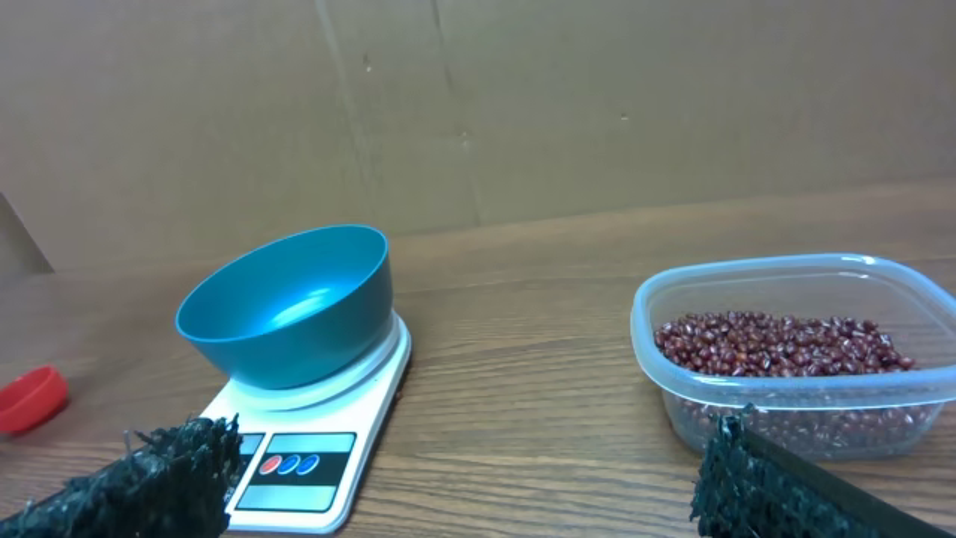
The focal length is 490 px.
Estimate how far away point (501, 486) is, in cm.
29.2
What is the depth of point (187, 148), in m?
0.673
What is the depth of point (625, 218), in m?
0.573
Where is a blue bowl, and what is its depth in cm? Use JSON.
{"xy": [277, 299], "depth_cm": 44.2}
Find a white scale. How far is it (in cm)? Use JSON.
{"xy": [309, 426], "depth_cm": 34.0}
